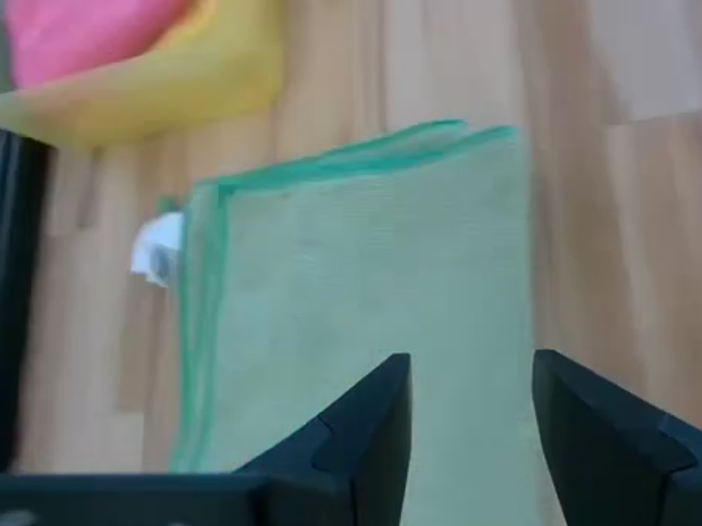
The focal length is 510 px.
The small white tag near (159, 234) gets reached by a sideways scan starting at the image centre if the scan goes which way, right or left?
Left

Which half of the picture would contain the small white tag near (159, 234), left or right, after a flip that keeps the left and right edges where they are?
Left

